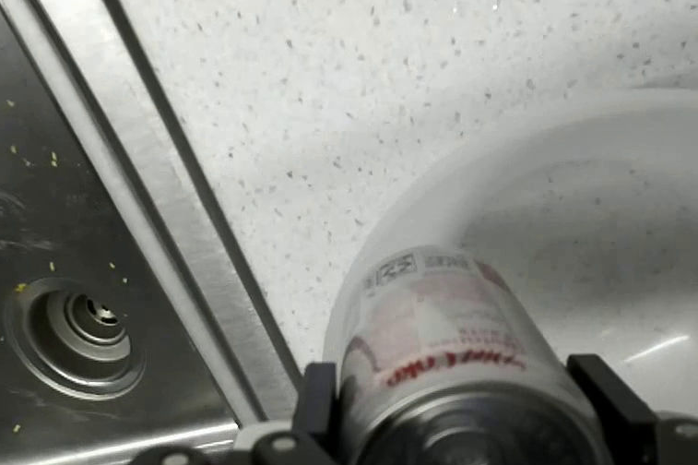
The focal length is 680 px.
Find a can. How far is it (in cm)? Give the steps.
Location: (471, 428)
Endpoints: (339, 393), (582, 393)
Apparent size = 582 - 339 = 243 px
True size ≈ 5.2 cm
Distance = focal length * true size / apparent size = 680 * 5.2 / 243 = 14.6 cm
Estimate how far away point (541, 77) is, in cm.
26.0
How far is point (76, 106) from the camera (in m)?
0.29
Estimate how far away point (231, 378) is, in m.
0.36
